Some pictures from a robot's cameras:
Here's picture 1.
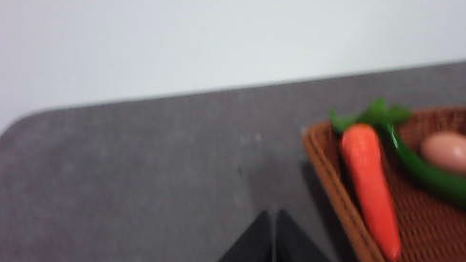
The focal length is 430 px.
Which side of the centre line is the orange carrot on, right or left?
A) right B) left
A
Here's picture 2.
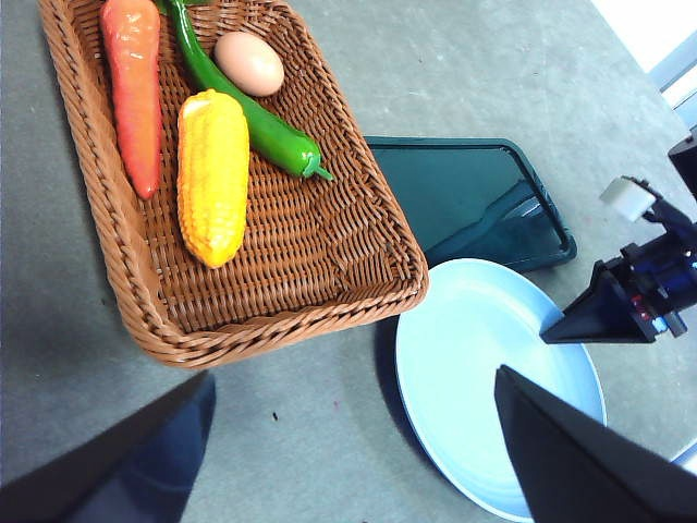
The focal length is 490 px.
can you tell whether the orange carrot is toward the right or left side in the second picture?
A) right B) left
B
